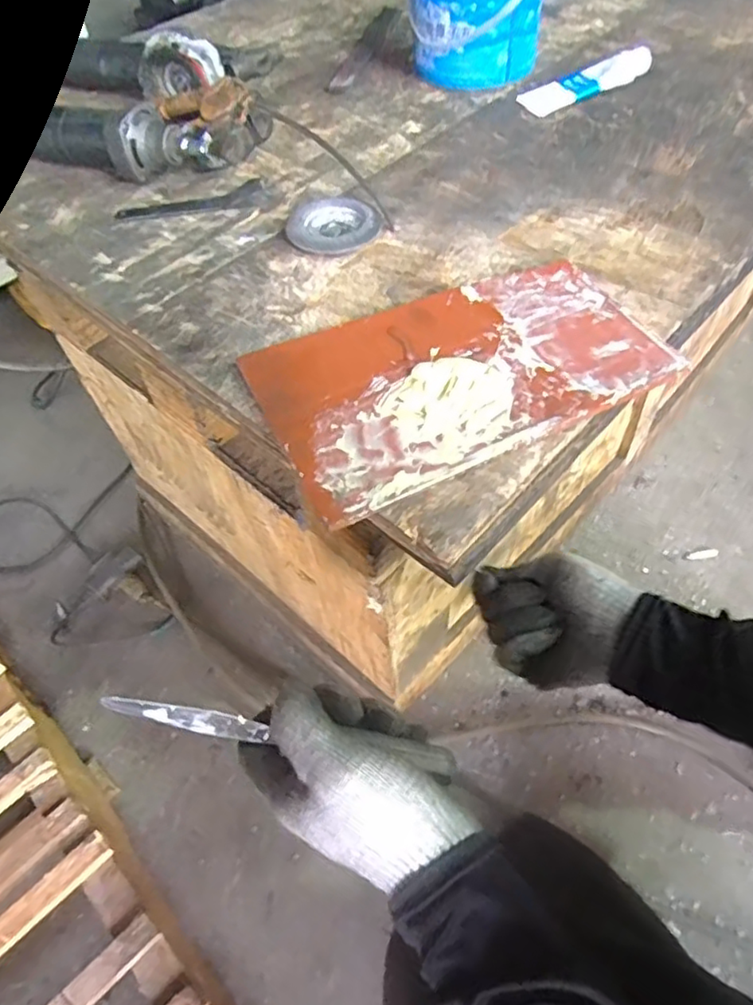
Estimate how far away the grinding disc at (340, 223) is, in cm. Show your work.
Endpoints: (284, 232), (384, 223)
True size: about 9.7 cm
Size in pixels = sqrt((384 - 284)^2 + (232 - 223)^2) = 100 px
Focal length: about 630 px
Distance = focal length * true size / size in pixels = 630 * 9.7 / 100 = 61.1 cm
